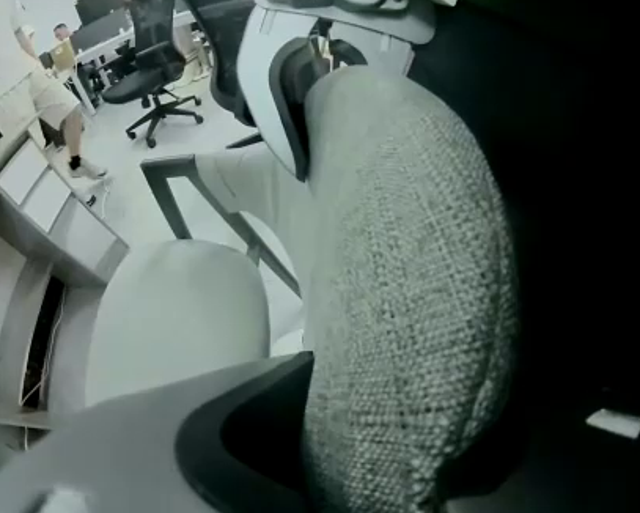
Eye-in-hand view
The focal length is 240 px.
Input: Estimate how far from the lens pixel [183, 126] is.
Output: The depth is 162.5 cm.
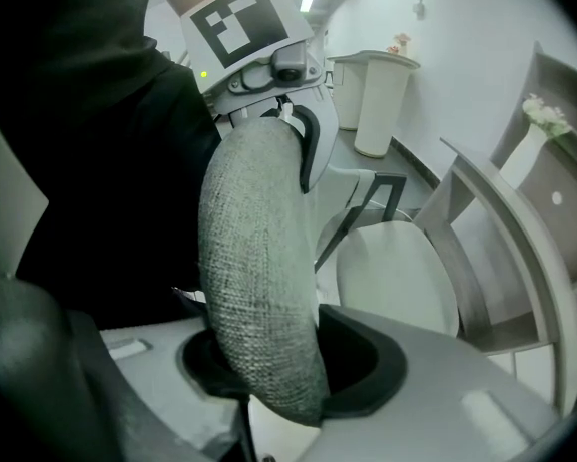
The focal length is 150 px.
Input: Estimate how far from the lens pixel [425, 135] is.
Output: The depth is 81.9 cm.
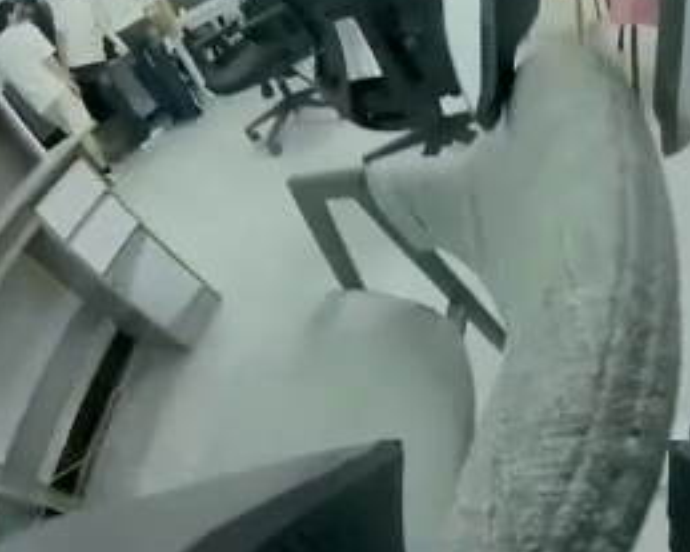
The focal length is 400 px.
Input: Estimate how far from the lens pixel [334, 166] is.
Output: The depth is 188.0 cm.
